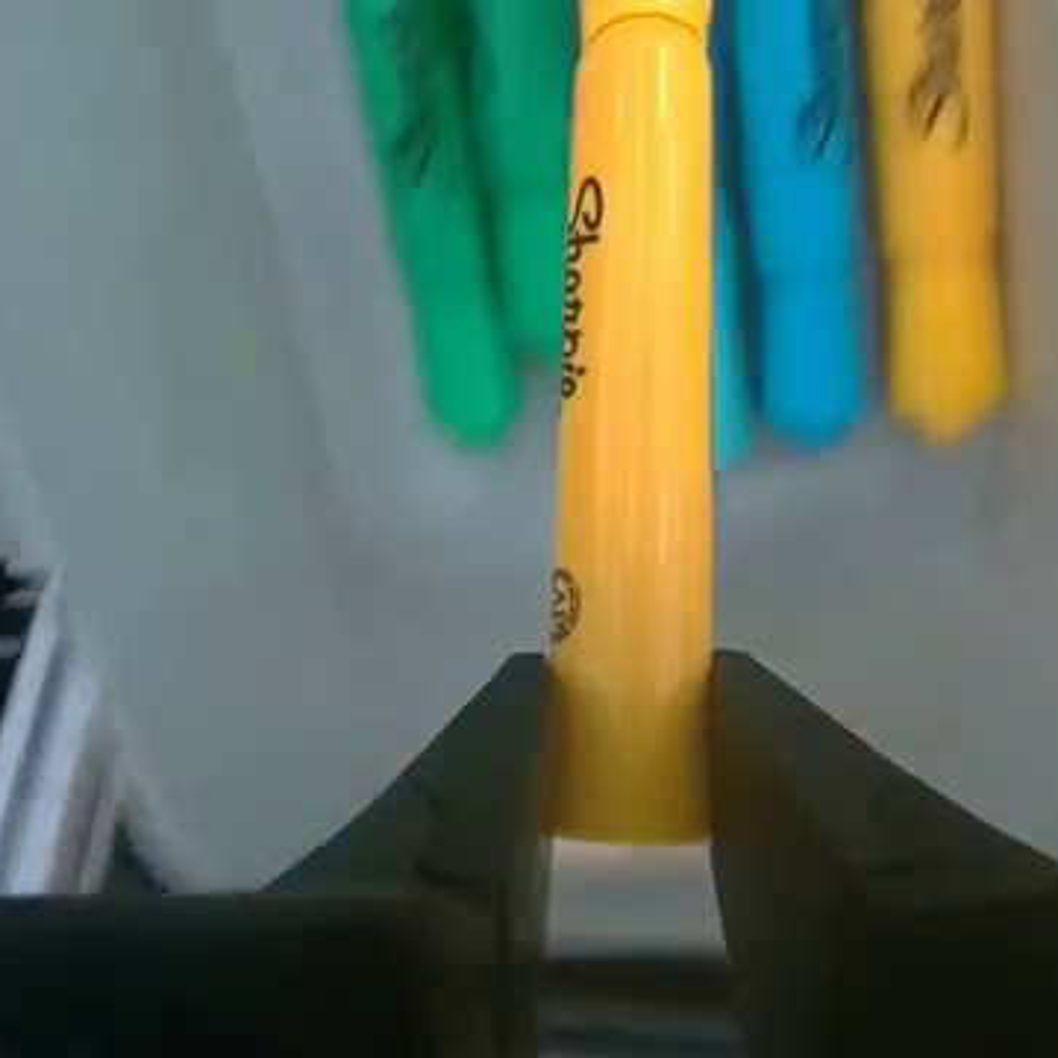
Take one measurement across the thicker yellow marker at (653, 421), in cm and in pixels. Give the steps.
Real size ≈ 1.7 cm
Opposite edges: (563, 421), (710, 422)
Size in pixels = √((710 − 563)² + (422 − 421)²) = 147 px
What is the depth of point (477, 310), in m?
0.170
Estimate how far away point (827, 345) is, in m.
0.154
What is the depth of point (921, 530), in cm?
18.1
